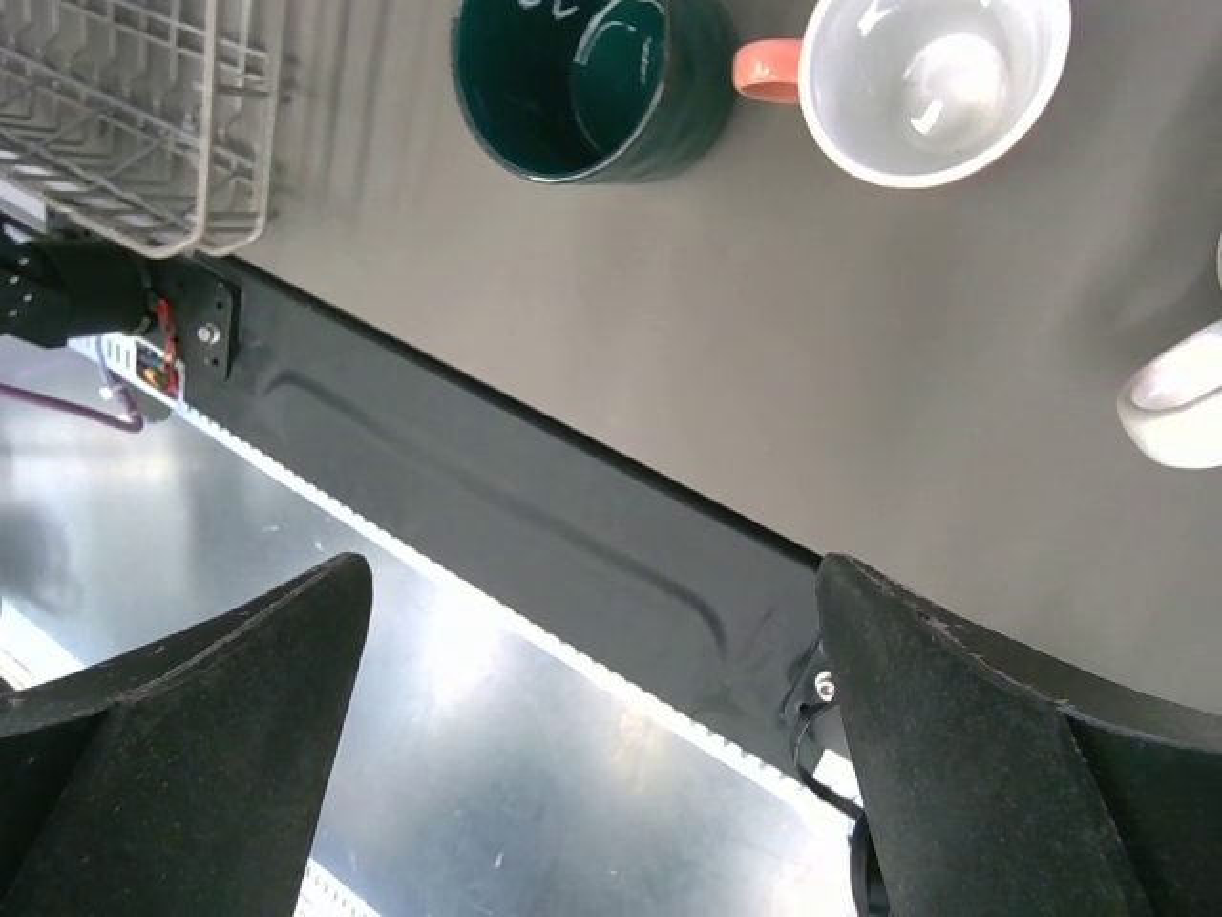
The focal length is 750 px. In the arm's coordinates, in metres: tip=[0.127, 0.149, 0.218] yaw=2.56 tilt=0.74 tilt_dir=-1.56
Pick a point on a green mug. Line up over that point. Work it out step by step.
Green mug: at (579, 90)
Where the gripper would land: (817, 392)
Error right in the image ≈ -0.110 m
Error up in the image ≈ 0.127 m
Image right, in the arm's axes = (cos(yaw), sin(yaw)) = (cos(2.56), sin(2.56)) = (-0.836, 0.549)
Image up, in the arm's axes = (-sin(yaw), cos(yaw)) = (-0.549, -0.836)
Move = error right × image right + error up × image up = -0.110 × (-0.836, 0.549) + 0.127 × (-0.549, -0.836) = (0.022, -0.167) m
Target = tip + move = (0.127, 0.149) + (0.022, -0.167) = (0.149, -0.018) m
Distance to move = √(0.022² + (-0.167)²) = 0.168 m
Lined up to begin with (within 0.02 m)? 0.168 ≥ 0.02, so no
